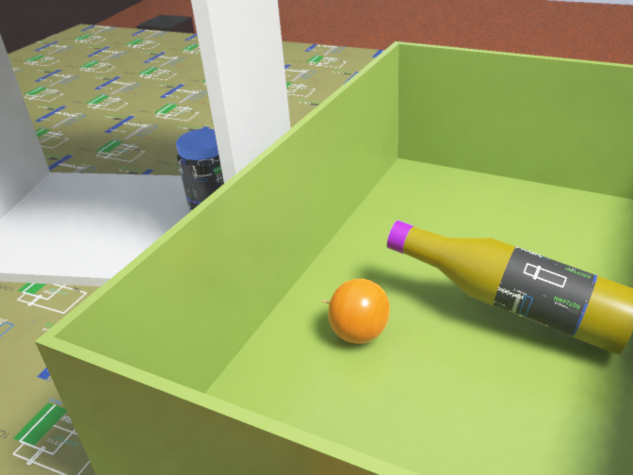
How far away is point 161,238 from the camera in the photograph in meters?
0.47

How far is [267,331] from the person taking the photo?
2.032ft

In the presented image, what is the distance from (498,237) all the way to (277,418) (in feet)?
1.15

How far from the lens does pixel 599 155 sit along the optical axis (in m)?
0.76

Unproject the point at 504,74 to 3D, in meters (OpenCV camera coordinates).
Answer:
(0.233, -0.202, 0.758)

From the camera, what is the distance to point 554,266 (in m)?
0.55

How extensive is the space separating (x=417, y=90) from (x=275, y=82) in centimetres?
21.1

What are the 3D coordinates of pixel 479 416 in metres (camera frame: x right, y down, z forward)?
(0.137, 0.150, 0.515)

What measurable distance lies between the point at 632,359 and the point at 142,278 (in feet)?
1.42

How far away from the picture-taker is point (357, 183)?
77.8 centimetres

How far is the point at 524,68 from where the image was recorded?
29.24 inches

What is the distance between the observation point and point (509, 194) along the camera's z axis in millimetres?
796

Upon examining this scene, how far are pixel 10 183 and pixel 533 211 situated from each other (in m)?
0.68

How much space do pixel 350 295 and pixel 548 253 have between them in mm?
265

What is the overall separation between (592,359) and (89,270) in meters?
0.53

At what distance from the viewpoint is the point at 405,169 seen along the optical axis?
0.87 meters

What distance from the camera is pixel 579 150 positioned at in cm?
76.5

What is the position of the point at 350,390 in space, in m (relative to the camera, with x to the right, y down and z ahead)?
(0.031, 0.136, 0.549)
